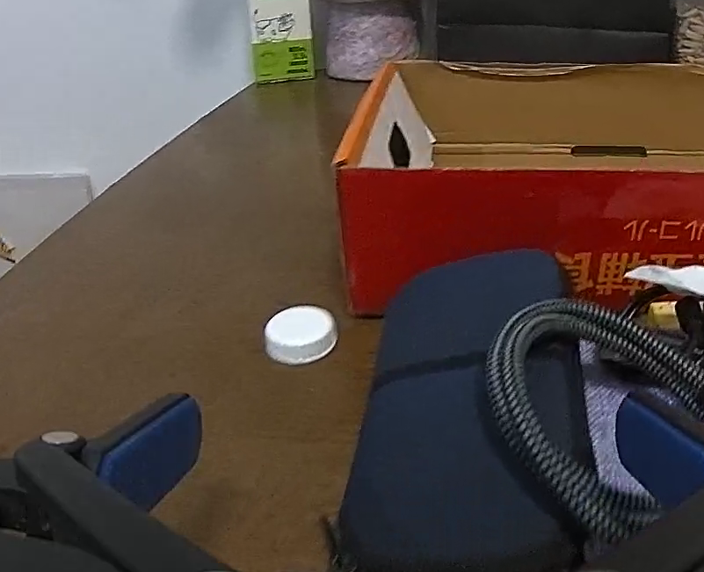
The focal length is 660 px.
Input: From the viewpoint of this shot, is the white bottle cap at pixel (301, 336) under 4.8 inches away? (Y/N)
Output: N.
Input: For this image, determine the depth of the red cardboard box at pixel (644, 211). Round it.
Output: 10 inches.
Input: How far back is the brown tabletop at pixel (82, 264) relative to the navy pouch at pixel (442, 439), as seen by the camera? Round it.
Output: 8 inches.
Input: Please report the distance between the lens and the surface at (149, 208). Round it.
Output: 17 inches.
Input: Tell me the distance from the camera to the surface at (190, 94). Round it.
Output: 36 inches.
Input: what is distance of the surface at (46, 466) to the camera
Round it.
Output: 3 inches.
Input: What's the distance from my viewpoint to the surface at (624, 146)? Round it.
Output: 18 inches.
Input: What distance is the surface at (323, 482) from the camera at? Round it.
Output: 8 inches.
